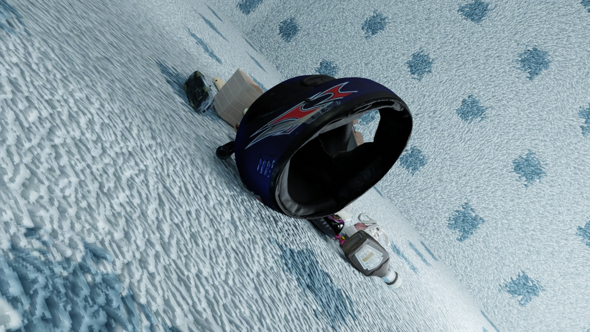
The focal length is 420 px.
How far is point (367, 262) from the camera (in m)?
0.989
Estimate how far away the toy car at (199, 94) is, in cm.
93.6
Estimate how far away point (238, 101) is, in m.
1.008
